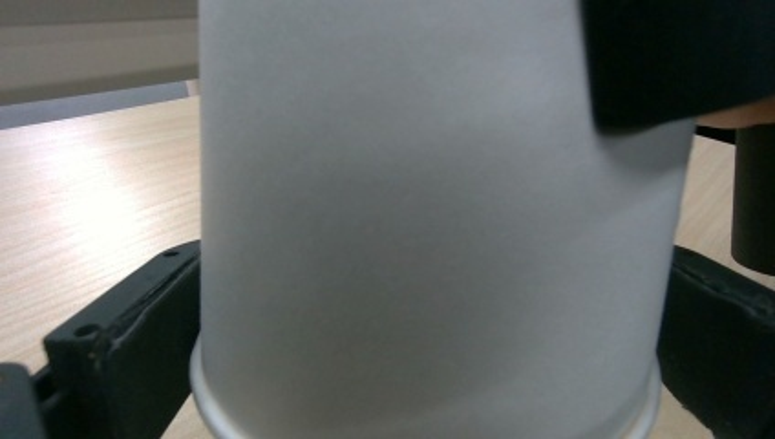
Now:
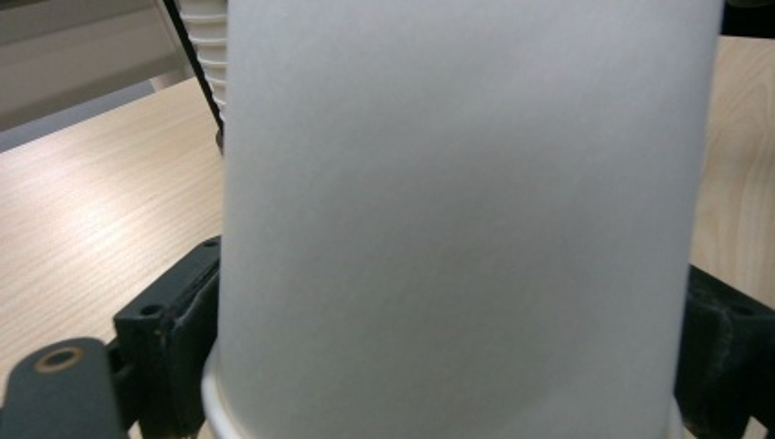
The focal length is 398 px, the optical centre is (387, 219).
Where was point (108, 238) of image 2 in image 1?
[119, 230]
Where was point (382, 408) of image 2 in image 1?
out of view
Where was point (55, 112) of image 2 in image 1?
[81, 93]
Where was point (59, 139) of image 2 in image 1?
[89, 123]
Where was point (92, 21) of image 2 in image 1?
[141, 18]
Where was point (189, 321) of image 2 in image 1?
on the gripper
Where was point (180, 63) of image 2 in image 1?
hidden
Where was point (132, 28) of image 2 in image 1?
[177, 32]
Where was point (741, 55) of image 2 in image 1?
hidden
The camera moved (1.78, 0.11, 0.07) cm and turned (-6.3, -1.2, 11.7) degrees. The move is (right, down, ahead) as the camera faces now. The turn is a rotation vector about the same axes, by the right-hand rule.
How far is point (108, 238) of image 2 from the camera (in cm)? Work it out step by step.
Same point in image 1: (119, 230)
Lens distortion: small
Without the rotation = (119, 230) rotated by (6.3, 1.2, -11.7) degrees = (135, 239)
Shift in x = 135 - 108 = 27 px
Pixels from centre = 135 - 387 = -252 px
Depth = (focal length * move right - pixels from centre * move ahead) / shift = (398 * 1.78 - (-252) * 0.07) / 27 = (708.44 - (-17.64)) / 27 = 726.08 / 27 = 26.9 cm
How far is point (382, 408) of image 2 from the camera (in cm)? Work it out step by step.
Same point in image 1: out of view, so can't triangulate
Depth by eye ~ 5.3 cm
